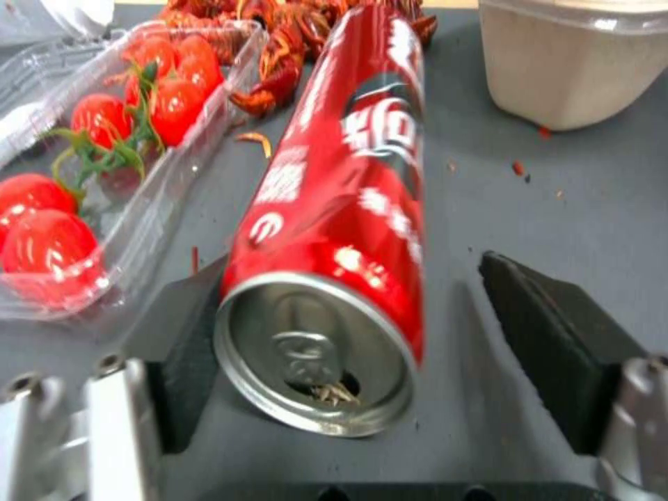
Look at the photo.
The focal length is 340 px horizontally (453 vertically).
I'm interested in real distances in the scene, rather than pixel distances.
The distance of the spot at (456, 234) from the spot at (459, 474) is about 0.078 meters.
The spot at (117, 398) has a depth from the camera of 0.068 meters.
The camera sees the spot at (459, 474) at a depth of 0.095 meters.
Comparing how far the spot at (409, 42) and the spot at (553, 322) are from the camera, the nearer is the spot at (553, 322).
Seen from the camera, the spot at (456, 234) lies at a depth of 0.149 meters.
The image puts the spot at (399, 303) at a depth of 0.073 meters.
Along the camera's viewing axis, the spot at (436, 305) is 0.128 meters out.
